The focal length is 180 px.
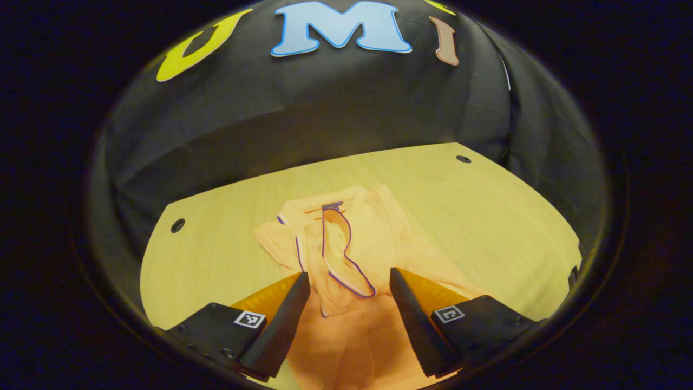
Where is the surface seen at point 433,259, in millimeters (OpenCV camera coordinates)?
(123, 99, 212)

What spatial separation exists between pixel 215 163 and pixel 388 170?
0.514 metres

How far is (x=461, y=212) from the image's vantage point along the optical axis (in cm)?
28.6

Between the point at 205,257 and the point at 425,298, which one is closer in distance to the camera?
the point at 425,298

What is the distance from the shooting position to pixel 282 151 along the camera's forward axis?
1.508 ft

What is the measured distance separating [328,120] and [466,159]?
1.569ft

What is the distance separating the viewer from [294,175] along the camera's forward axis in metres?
0.435

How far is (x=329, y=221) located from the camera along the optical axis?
27.4cm

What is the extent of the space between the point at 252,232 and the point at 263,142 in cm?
30.1

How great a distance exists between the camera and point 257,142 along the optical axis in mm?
422

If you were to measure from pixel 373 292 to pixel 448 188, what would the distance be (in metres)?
0.310

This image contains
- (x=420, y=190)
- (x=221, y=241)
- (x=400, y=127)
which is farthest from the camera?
(x=400, y=127)

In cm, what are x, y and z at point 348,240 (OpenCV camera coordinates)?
(0.1, 6.8, 24.4)

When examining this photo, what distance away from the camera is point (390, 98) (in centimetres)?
42.5

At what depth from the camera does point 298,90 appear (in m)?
0.354

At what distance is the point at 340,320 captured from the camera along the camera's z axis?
5.91 inches

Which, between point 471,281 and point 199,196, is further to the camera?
point 199,196
